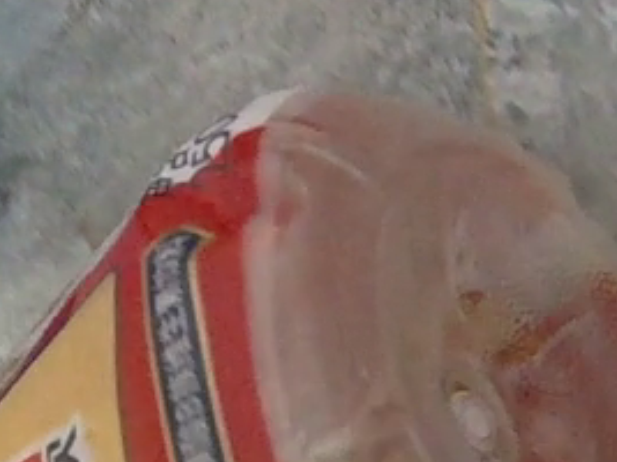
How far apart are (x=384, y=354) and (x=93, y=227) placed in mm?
92

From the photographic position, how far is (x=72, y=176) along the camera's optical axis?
5.88 inches

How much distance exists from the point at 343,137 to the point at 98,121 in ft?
0.256

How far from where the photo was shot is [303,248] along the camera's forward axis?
0.068 metres

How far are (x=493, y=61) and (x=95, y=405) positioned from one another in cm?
6.3

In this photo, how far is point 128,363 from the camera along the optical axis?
7.1 cm

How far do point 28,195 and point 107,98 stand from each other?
0.026 m

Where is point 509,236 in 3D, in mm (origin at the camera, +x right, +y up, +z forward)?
(18, -1, 84)

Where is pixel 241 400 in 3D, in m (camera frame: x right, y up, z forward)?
(-0.005, -0.012, 0.063)

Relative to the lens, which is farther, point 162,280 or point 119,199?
point 119,199

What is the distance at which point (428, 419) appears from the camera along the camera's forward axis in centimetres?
6.7

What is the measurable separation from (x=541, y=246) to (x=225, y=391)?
3.8 centimetres

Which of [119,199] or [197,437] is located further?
[119,199]

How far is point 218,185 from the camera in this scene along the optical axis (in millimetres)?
72

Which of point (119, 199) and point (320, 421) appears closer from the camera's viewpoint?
point (320, 421)

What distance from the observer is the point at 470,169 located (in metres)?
0.084

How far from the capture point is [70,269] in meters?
0.153

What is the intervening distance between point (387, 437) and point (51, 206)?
0.342 ft

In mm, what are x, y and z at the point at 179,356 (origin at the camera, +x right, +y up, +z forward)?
(-10, -9, 67)

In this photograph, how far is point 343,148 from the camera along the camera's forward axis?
75 mm

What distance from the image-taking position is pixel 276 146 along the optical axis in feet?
0.238
